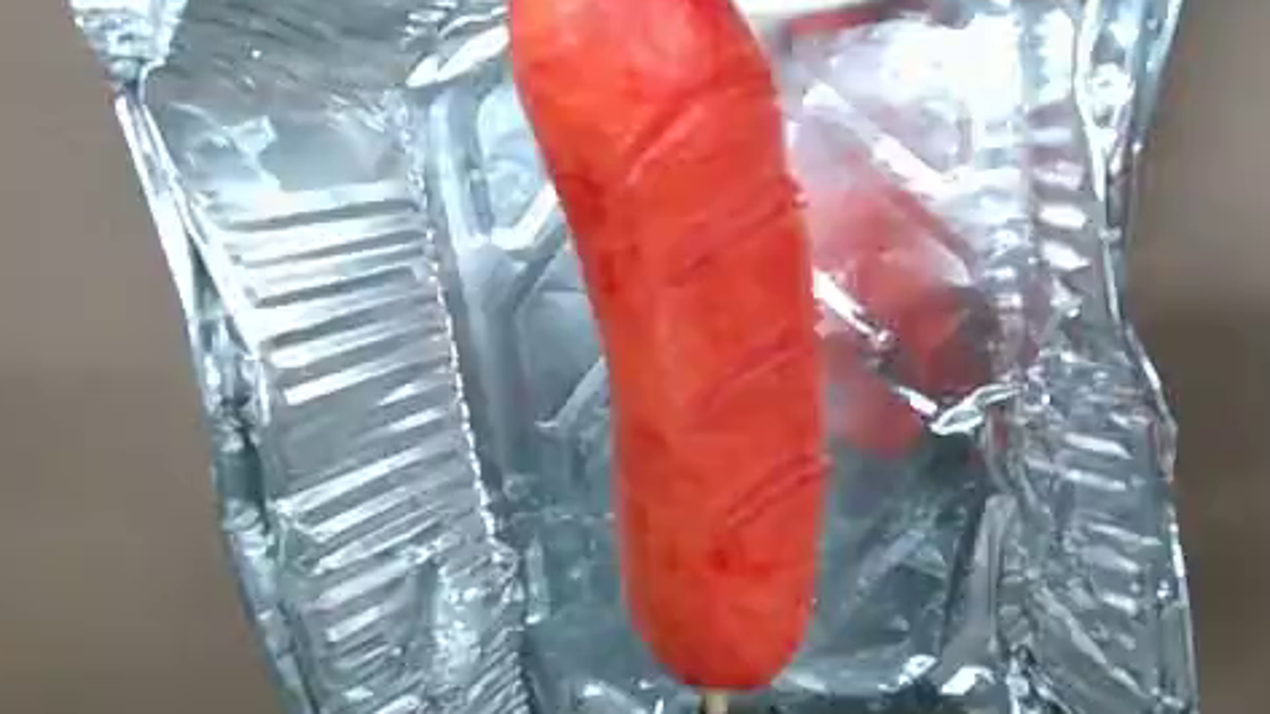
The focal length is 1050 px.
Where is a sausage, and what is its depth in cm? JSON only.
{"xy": [680, 299], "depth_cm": 10.9}
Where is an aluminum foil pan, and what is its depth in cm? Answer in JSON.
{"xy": [342, 326], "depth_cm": 17.5}
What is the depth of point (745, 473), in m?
0.12
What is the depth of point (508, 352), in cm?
19.4
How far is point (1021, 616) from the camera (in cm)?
18.7
